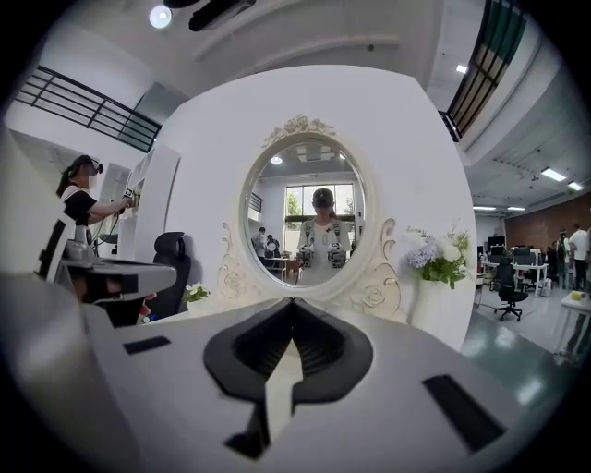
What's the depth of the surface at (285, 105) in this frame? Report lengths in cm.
52.9 cm from the camera.

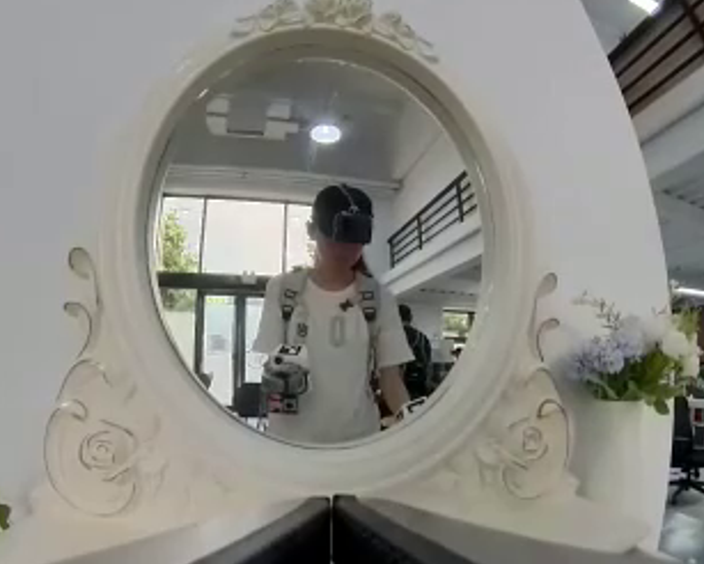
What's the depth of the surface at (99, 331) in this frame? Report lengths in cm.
31.8 cm from the camera.

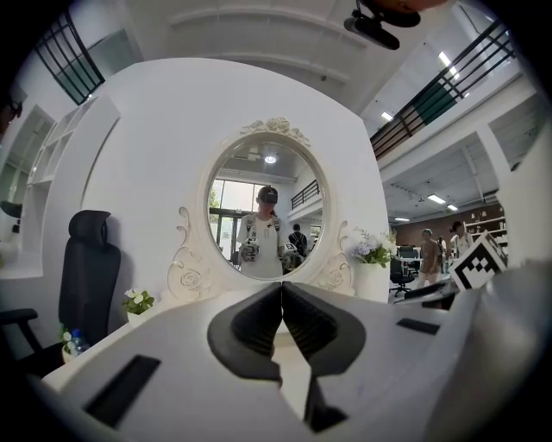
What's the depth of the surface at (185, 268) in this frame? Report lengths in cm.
34.0 cm from the camera.

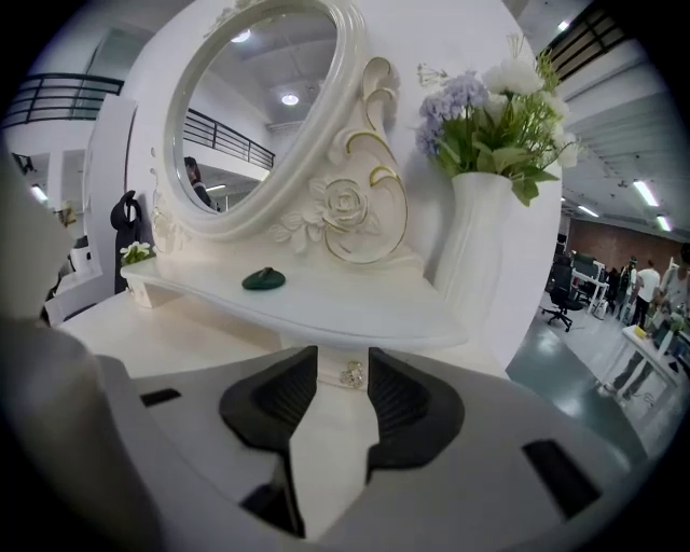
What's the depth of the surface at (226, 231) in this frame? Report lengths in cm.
25.0 cm from the camera.

